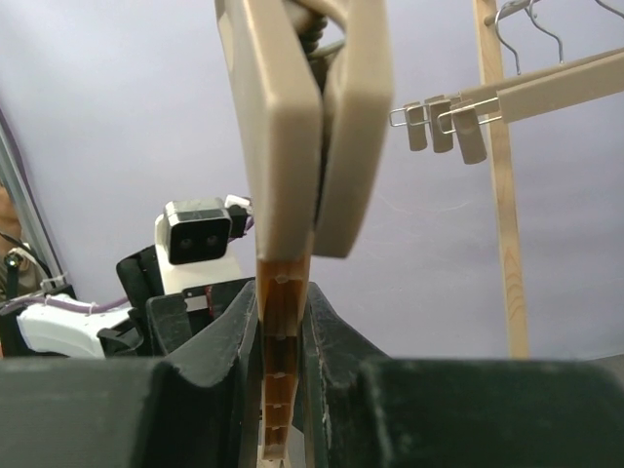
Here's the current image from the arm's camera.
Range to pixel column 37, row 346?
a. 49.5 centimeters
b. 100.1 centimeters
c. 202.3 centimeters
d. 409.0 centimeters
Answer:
a
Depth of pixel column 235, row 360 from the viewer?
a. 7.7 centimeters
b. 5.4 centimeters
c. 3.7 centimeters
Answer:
a
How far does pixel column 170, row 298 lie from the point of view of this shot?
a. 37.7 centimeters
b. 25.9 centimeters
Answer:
b
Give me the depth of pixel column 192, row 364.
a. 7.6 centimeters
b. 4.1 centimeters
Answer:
a
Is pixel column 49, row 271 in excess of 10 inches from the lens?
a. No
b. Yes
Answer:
b
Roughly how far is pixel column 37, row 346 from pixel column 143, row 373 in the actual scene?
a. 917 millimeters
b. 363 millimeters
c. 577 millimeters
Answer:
c
